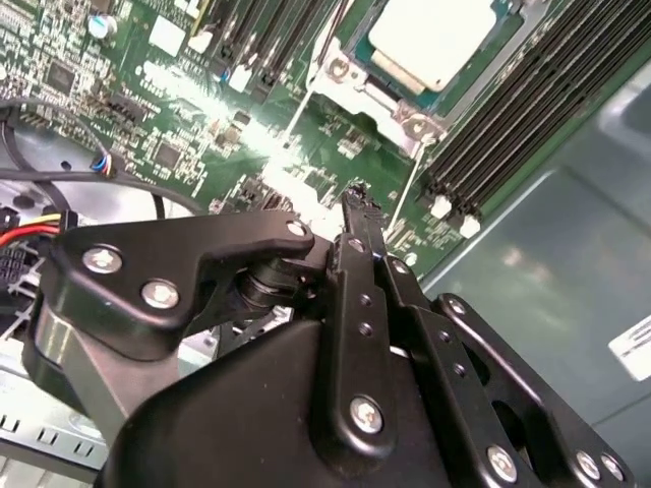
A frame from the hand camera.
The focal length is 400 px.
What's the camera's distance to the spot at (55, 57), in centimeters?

19cm

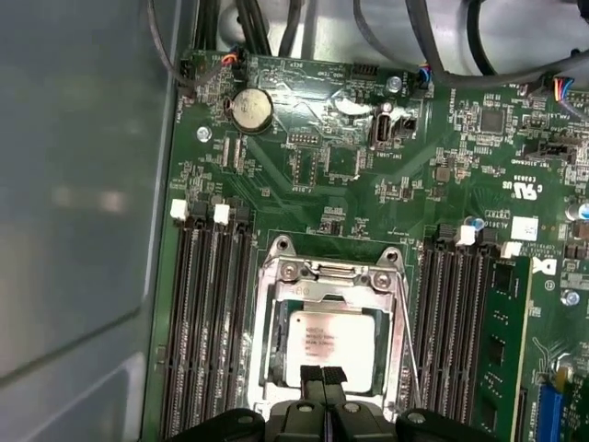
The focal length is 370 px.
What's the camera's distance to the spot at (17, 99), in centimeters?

9cm

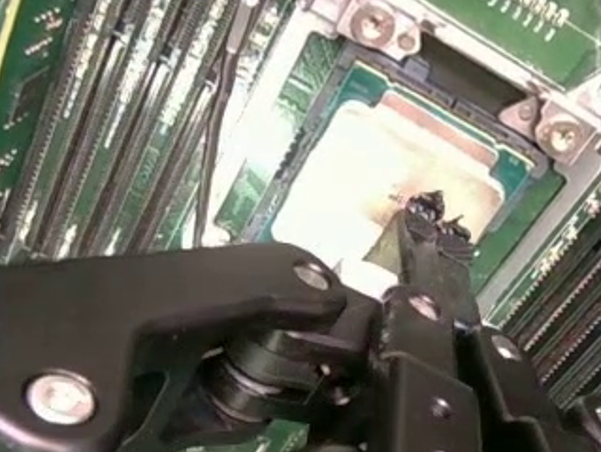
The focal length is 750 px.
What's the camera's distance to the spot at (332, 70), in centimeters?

16cm

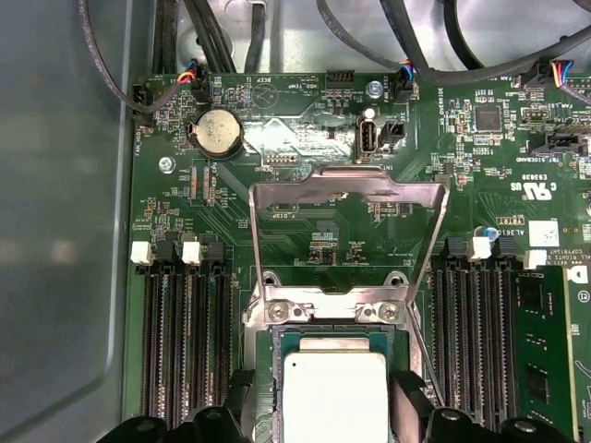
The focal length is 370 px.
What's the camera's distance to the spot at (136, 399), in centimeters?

15cm

